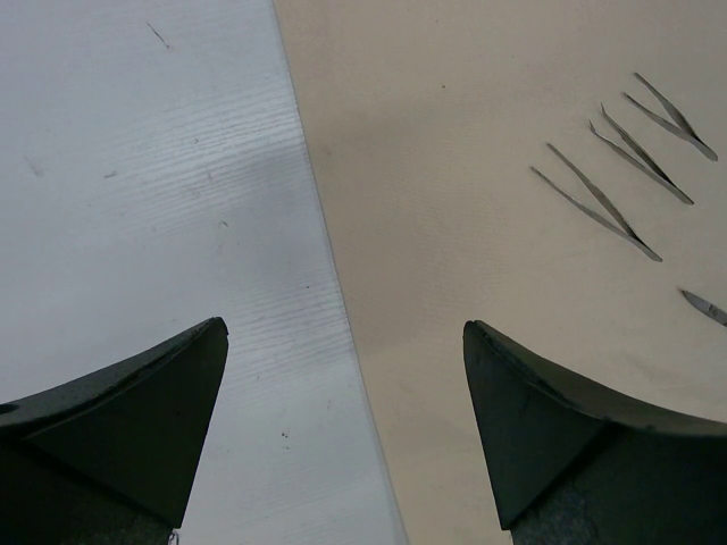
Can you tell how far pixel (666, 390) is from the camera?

Looks like 388 millimeters.

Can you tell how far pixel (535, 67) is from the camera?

Looks like 303 millimeters.

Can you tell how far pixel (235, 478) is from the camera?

Looks like 334 millimeters.

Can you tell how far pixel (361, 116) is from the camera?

Looks like 290 millimeters.

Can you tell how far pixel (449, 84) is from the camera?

Looks like 295 millimeters.

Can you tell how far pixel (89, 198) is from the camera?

Looks like 272 millimeters.

